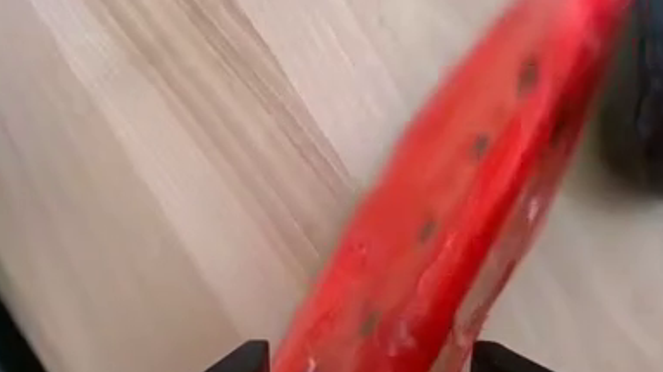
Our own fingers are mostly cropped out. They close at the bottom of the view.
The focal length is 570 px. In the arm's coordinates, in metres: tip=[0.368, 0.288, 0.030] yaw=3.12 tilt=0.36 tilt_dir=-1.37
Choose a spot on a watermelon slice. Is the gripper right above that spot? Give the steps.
Watermelon slice: at (440, 284)
Spot straight below the gripper: (379, 362)
Gap right in the image ≈ 0.010 m
Gap up in the image ≈ 0.016 m
Image right, in the arm's axes = (cos(yaw), sin(yaw)) = (cos(3.12), sin(3.12)) = (-1.000, 0.022)
Image up, in the arm's axes = (-sin(yaw), cos(yaw)) = (-0.022, -1.000)
Move = gap right × image right + gap up × image up = 0.010 × (-1.000, 0.022) + 0.016 × (-0.022, -1.000) = (-0.010, -0.016) m
Goal = tip + move = (0.368, 0.288) + (-0.010, -0.016) = (0.358, 0.272) m
Distance to move = √((-0.010)² + (-0.016)²) = 0.019 m
Lined up (within 0.02 m)? 0.019 < 0.02, so yes
